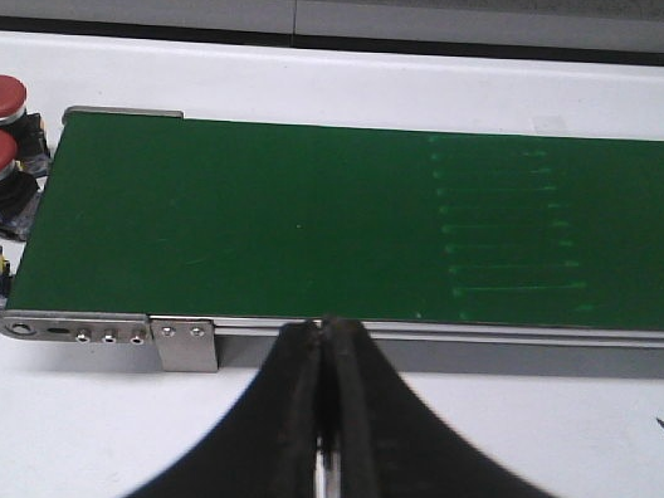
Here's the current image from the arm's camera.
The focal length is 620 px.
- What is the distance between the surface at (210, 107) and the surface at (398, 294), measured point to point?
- 25.8 cm
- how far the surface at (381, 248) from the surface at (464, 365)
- 10.3 cm
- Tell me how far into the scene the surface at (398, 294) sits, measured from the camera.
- 35.4 cm
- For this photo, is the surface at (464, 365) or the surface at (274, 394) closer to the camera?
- The surface at (274, 394)
